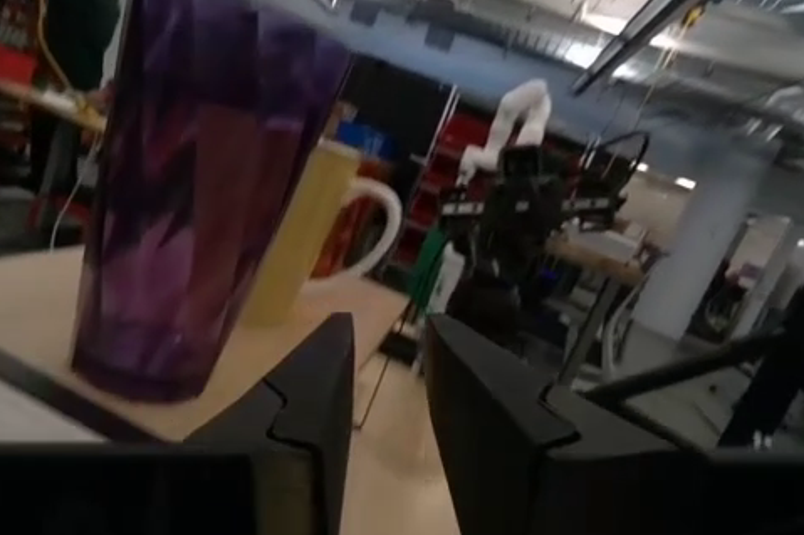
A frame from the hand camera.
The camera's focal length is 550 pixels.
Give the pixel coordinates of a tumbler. (202, 195)
